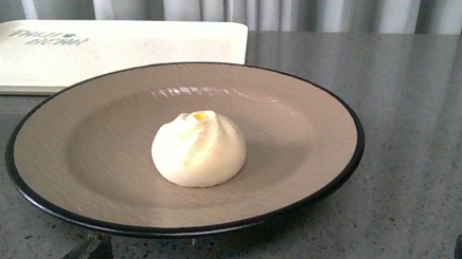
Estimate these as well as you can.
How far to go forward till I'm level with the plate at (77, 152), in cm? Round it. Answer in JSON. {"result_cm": 17}
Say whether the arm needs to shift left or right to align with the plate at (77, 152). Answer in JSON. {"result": "left"}
